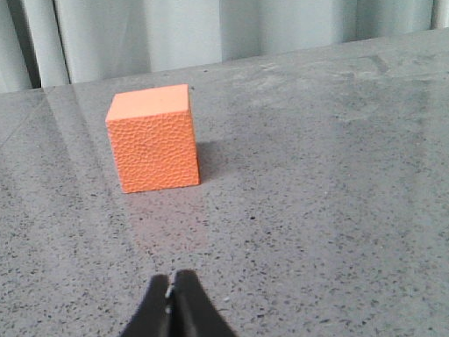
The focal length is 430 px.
Straight-line distance, gripper fingertips to the orange cube?
0.200 metres.

